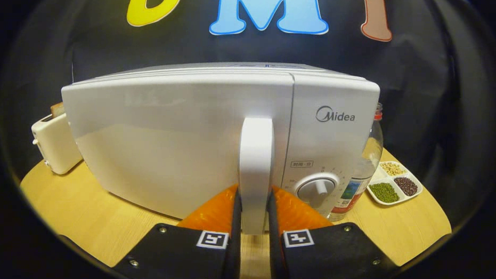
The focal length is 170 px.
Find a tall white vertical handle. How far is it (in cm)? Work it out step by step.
Pixel: (256, 170)
Opposite edges: (238, 175), (270, 176)
Size in pixels = √((270 - 238)² + (176 - 175)²) = 32 px
Real size ≈ 1.9 cm
Depth = focal length × real size / size in pixels = 170 × 1.9 / 32 = 10.1 cm
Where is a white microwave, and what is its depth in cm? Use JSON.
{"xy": [165, 143], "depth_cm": 12.6}
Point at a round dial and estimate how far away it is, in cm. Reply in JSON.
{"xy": [318, 188], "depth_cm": 12.8}
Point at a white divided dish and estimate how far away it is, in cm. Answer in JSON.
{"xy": [394, 184], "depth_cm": 24.4}
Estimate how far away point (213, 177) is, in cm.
13.7
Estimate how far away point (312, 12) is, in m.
0.391
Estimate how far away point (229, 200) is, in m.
0.111
